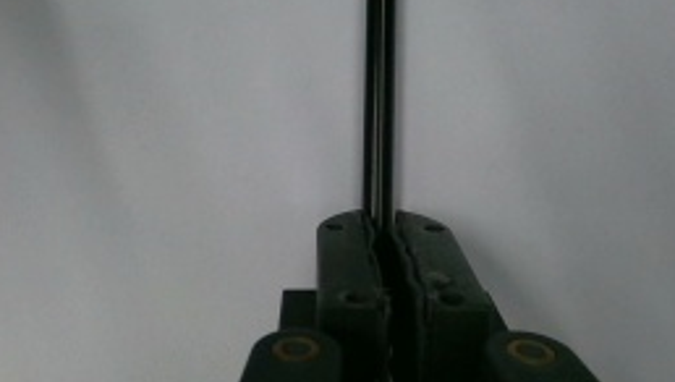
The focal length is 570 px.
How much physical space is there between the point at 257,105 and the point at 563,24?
6.3 cm

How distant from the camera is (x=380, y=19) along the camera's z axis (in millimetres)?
116

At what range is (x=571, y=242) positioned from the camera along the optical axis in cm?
10.9

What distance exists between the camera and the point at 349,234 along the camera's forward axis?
90mm

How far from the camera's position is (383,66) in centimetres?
11.5

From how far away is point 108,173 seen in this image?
0.398ft

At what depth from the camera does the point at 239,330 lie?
115 mm

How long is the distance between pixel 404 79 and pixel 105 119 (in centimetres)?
6.4

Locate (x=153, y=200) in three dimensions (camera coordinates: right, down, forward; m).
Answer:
(-0.039, 0.002, 0.120)

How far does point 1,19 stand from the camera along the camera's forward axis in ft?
0.418

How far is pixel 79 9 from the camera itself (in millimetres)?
125

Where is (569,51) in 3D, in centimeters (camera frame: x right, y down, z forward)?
(4.5, -2.7, 11.2)

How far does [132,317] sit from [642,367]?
0.101 meters

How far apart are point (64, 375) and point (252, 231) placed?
52mm

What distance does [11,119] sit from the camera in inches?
4.93

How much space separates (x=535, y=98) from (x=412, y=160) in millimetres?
27

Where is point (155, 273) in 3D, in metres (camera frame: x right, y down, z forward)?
(-0.038, 0.017, 0.118)
